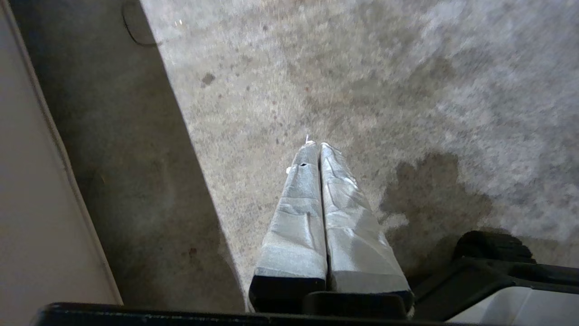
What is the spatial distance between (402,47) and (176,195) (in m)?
0.496

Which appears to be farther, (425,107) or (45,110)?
(425,107)

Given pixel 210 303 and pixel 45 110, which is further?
pixel 210 303

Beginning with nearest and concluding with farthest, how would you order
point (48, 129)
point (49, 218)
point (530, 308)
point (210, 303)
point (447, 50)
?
point (530, 308) → point (49, 218) → point (48, 129) → point (447, 50) → point (210, 303)

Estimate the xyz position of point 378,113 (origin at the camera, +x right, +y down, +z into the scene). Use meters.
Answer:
(0.161, -0.098, 0.528)

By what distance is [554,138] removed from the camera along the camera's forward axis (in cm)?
52.3

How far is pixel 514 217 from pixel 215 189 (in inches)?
22.07

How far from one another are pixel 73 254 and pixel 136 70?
1.093 feet

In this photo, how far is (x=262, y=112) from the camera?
0.533 m

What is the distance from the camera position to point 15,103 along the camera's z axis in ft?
1.138

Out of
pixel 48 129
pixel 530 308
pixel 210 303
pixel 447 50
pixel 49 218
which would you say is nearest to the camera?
pixel 530 308

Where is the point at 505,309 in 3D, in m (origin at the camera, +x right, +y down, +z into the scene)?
(0.224, 0.146, 0.299)

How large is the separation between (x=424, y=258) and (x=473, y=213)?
0.405ft

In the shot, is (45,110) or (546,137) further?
(546,137)

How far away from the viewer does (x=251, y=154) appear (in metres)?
0.540

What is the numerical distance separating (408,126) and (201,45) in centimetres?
40.3

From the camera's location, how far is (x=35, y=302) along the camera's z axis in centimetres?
29.8

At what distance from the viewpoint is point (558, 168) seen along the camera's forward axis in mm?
527

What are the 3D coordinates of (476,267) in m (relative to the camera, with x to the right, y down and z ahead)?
(0.220, 0.117, 0.340)

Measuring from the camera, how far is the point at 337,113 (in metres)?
0.530

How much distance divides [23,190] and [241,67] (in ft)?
1.181

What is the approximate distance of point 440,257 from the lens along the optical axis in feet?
1.799

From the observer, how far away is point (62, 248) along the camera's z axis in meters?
0.350
